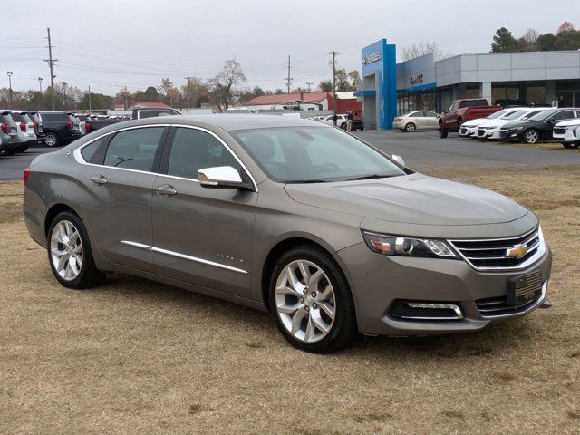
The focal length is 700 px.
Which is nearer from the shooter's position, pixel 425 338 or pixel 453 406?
pixel 453 406

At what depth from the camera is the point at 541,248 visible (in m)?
4.66

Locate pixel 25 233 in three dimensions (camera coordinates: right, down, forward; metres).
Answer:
(-3.51, 0.21, 9.28)

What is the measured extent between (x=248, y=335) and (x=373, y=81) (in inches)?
2529

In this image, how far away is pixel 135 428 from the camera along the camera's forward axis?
11.5 ft

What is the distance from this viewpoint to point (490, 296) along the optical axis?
414cm

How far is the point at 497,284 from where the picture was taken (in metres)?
4.13

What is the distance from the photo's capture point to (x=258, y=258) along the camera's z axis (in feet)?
15.3

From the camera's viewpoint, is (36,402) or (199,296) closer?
(36,402)

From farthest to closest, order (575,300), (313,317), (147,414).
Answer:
(575,300) → (313,317) → (147,414)

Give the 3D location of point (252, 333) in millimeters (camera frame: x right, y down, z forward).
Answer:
(-267, 825, 4949)

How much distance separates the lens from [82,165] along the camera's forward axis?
20.2ft

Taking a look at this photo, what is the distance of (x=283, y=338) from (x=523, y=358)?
1573 millimetres

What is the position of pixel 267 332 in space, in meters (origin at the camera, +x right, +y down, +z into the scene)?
(-0.16, 0.82, 4.98)

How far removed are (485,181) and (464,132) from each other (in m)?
18.8

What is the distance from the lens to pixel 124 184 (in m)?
5.66

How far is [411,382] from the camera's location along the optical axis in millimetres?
4000

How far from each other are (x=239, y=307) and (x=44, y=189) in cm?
224

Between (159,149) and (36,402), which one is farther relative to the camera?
(159,149)

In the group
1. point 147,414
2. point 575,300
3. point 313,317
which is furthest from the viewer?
point 575,300

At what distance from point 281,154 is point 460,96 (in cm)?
4982

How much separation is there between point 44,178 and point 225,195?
7.85 feet

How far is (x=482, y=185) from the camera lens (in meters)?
13.6
